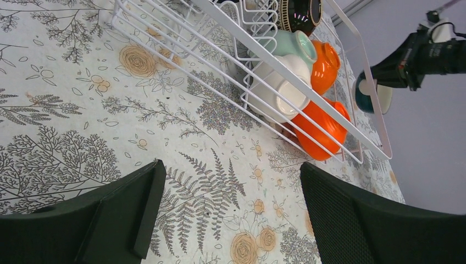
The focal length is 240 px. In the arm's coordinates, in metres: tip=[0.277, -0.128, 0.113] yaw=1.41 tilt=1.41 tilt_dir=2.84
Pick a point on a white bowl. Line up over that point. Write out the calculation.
White bowl: at (293, 62)
Going straight down, the gripper lands at: (160, 195)
Offset right in the image ≈ 0.119 m
Offset up in the image ≈ 0.176 m
Image right, in the arm's axes = (cos(yaw), sin(yaw)) = (cos(1.41), sin(1.41)) = (0.160, 0.987)
Image up, in the arm's axes = (-sin(yaw), cos(yaw)) = (-0.987, 0.160)
Move = offset right × image right + offset up × image up = 0.119 × (0.160, 0.987) + 0.176 × (-0.987, 0.160) = (-0.155, 0.146) m
Goal = tip + move = (0.277, -0.128) + (-0.155, 0.146) = (0.122, 0.018) m
Length of the move = √((-0.155)² + 0.146²) = 0.213 m
Already lined up (within 0.02 m)? 0.213 ≥ 0.02, so no
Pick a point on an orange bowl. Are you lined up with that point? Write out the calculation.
Orange bowl: at (326, 67)
Going straight down, the gripper lands at: (160, 195)
Offset right in the image ≈ 0.244 m
Offset up in the image ≈ 0.254 m
Image right, in the arm's axes = (cos(yaw), sin(yaw)) = (cos(1.41), sin(1.41)) = (0.160, 0.987)
Image up, in the arm's axes = (-sin(yaw), cos(yaw)) = (-0.987, 0.160)
Move = offset right × image right + offset up × image up = 0.244 × (0.160, 0.987) + 0.254 × (-0.987, 0.160) = (-0.212, 0.281) m
Goal = tip + move = (0.277, -0.128) + (-0.212, 0.281) = (0.065, 0.153) m
Length of the move = √((-0.212)² + 0.281²) = 0.352 m
Lined up (within 0.02 m)? 0.352 ≥ 0.02, so no
